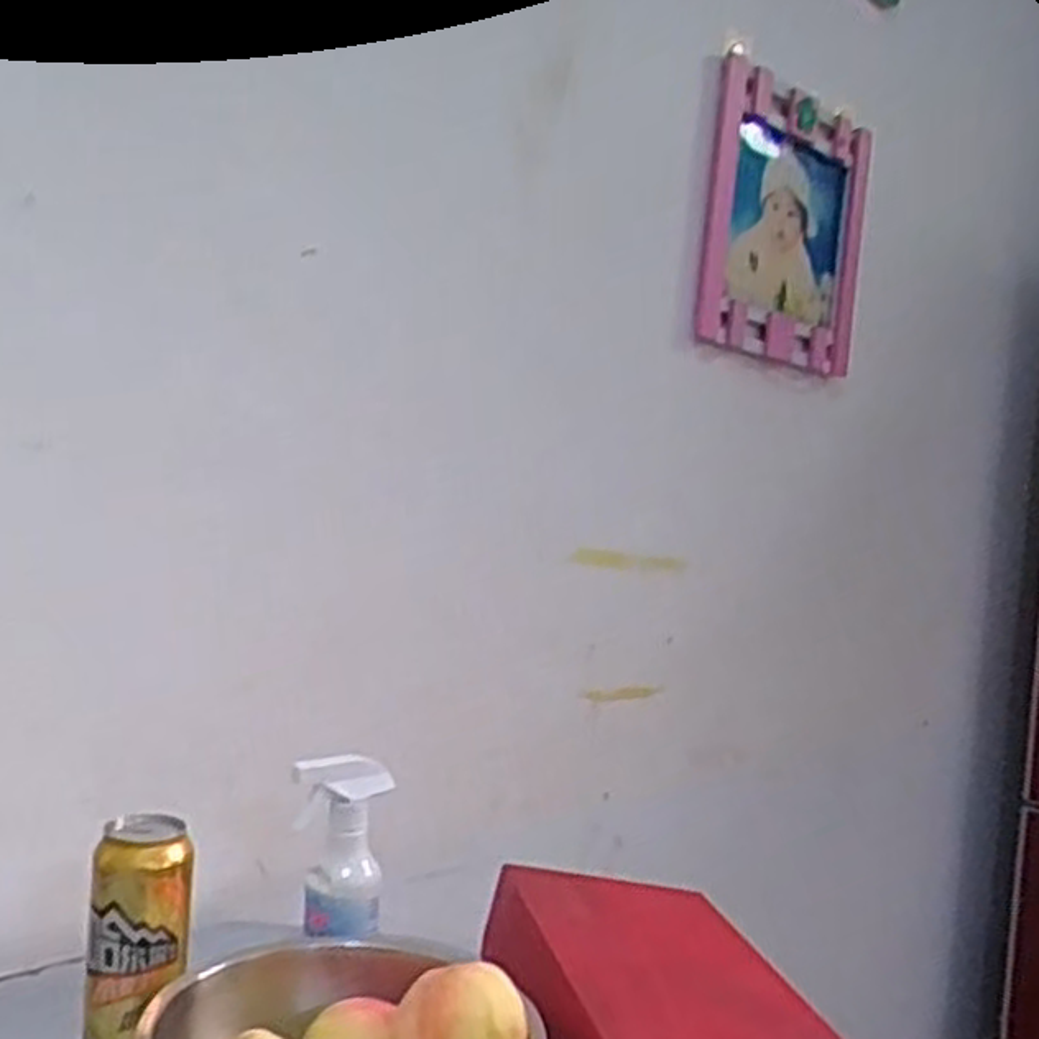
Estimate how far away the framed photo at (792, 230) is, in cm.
149.6
